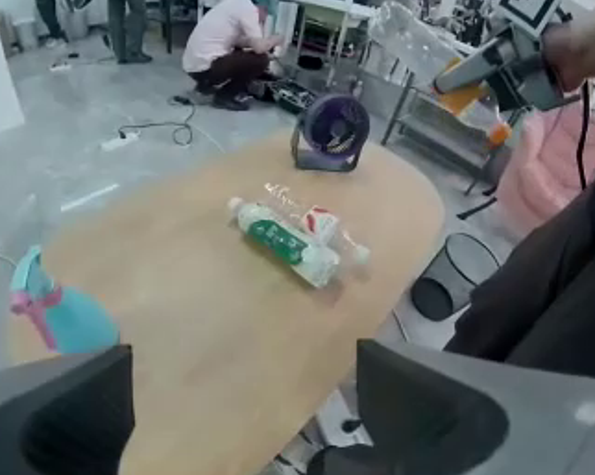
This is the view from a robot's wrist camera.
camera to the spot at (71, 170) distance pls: Approx. 1.06 meters.
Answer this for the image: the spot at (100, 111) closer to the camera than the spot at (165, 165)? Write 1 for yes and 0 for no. 0
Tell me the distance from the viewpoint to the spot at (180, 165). Approx. 1.26 meters.
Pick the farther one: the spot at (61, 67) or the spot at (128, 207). The spot at (61, 67).
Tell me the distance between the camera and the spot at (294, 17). Approx. 2.13 meters.
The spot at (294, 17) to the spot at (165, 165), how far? Approx. 2.00 meters.
